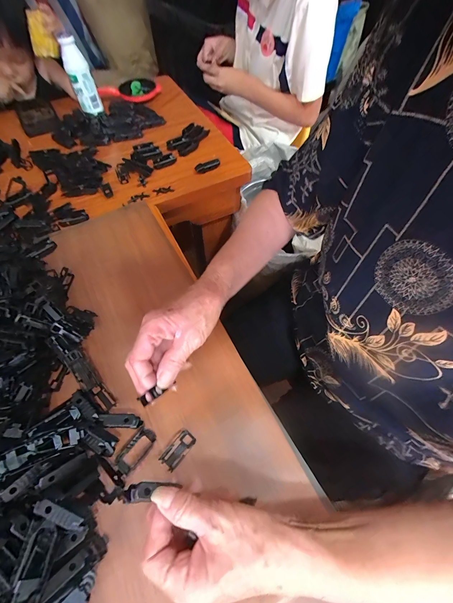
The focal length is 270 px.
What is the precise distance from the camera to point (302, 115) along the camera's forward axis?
2.688ft

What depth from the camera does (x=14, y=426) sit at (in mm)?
278

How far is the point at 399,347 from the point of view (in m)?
0.252

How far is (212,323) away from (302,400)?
314 millimetres

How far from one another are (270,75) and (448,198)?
821 mm

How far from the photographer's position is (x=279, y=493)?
0.915ft

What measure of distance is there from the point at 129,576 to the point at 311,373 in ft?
1.047

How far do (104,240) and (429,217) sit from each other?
0.452 metres

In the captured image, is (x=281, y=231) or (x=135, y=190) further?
(x=135, y=190)

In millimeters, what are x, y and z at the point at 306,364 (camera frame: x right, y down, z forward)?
(127, 101, 430)

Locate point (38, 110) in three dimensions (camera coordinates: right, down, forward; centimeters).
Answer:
(-46.9, -47.8, 67.3)

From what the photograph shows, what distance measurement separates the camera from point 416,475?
399 millimetres

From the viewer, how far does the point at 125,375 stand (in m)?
0.344

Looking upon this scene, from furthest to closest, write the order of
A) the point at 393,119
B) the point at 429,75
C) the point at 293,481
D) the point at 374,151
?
the point at 293,481 → the point at 374,151 → the point at 393,119 → the point at 429,75

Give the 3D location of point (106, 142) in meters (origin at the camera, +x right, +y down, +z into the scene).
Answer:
(-0.266, -0.351, 0.594)

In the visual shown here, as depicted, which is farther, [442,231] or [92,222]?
[92,222]

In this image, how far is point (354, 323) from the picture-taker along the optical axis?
29.5 cm

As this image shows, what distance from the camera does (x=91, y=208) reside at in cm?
49.3

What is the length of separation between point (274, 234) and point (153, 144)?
40.7cm

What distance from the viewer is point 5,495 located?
9.51 inches

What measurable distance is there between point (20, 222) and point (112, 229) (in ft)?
0.464

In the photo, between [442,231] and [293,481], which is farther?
[293,481]

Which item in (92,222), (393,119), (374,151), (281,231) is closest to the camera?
(393,119)
